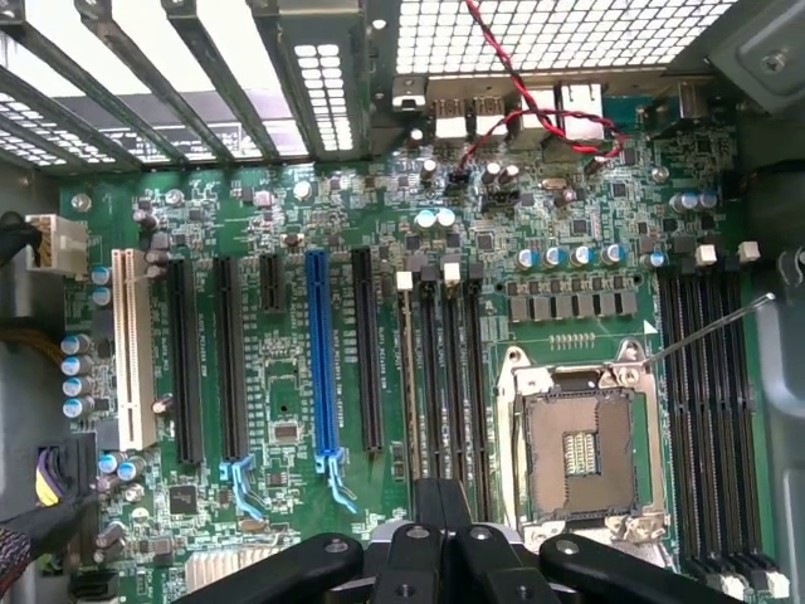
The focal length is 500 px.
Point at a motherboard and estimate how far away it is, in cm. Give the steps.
Position in the image: (299, 340)
Edges: (64, 387), (755, 345)
Size in pixels = √((755 − 64)² + (387 − 345)²) = 692 px
Real size ≈ 31.9 cm
Depth = focal length × real size / size in pixels = 500 × 31.9 / 692 = 23.0 cm
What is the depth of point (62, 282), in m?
0.222
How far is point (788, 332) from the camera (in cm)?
22.6
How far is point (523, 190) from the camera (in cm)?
23.6
